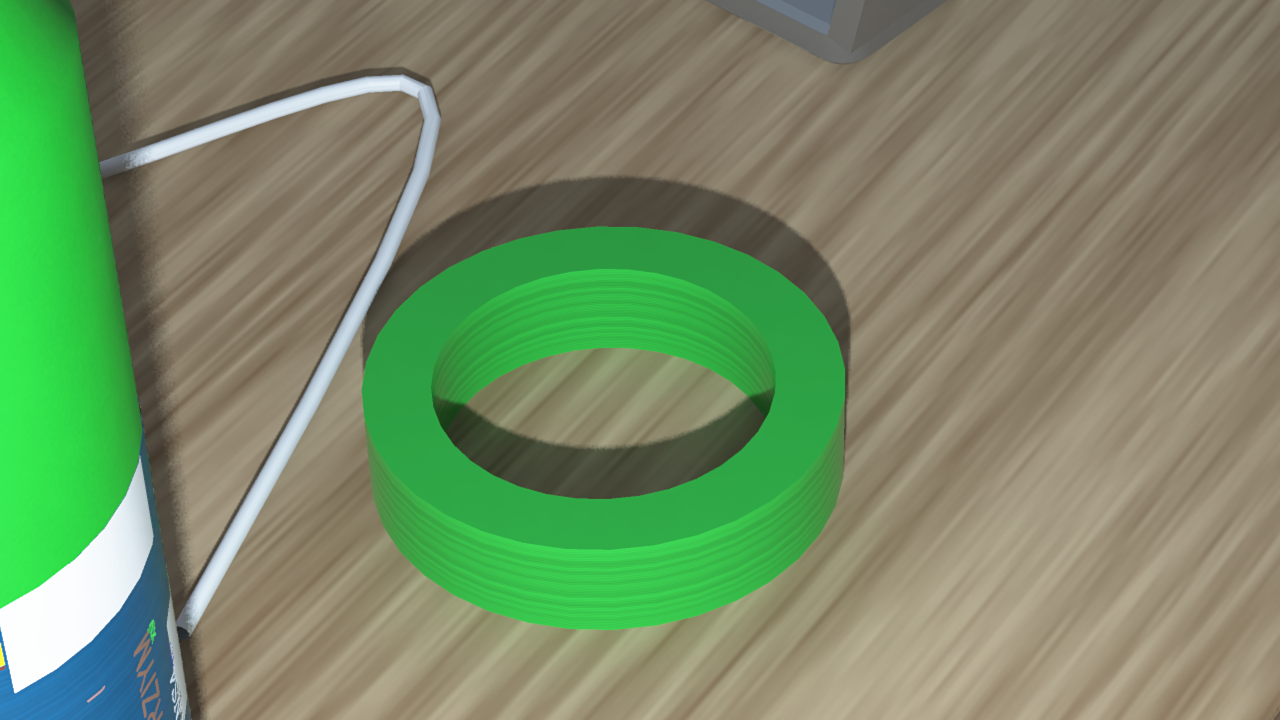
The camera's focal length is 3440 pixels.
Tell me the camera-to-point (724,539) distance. 72.6 cm
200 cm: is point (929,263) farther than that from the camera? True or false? false
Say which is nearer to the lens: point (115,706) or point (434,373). point (115,706)
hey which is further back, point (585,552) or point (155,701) point (585,552)
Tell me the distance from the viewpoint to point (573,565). 72.2 cm
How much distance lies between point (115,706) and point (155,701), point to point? 1.4 cm
